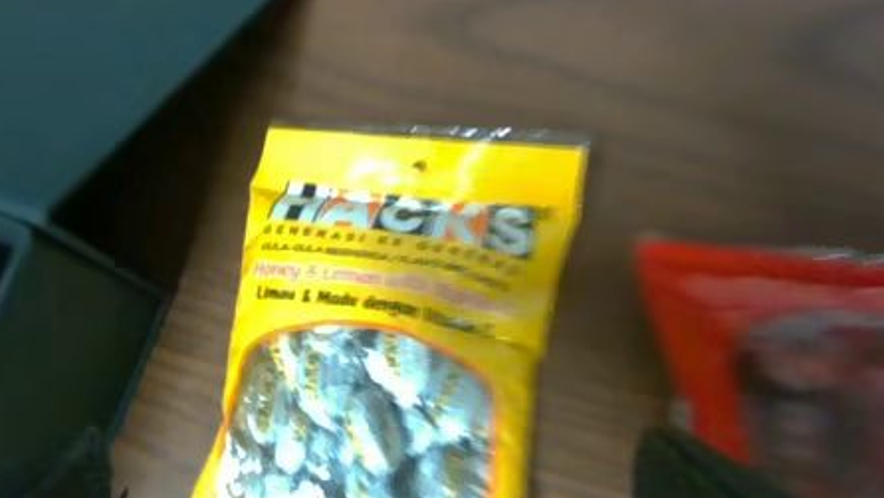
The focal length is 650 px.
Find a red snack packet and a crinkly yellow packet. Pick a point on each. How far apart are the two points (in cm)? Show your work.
Red snack packet: pixel (833, 346), depth ≈ 17.1 cm
Crinkly yellow packet: pixel (361, 491), depth ≈ 18.6 cm
Gap across the image ≈ 13.4 cm
Depth gap = 18.6 - 17.1 = 1.5 cm
Total distance = sqrt(gap across the image^2 + depth gap^2) = sqrt(13.4^2 + 1.5^2) = 13.5 cm
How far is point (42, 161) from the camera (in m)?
0.177
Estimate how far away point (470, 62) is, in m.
0.255
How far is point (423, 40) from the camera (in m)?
0.262
